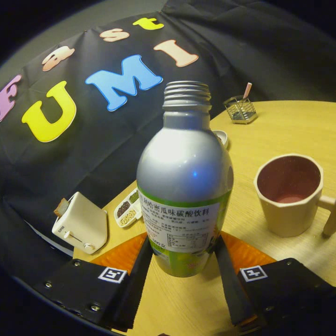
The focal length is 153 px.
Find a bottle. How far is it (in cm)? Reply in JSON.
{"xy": [184, 163], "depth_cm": 7.3}
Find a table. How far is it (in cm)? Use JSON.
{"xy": [301, 130], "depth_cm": 33.5}
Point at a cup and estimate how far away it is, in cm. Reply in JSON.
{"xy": [291, 193], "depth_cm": 18.7}
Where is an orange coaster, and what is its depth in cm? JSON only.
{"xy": [249, 254], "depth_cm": 9.1}
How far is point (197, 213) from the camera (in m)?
0.080
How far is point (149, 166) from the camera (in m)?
0.079
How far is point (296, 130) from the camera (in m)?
0.347
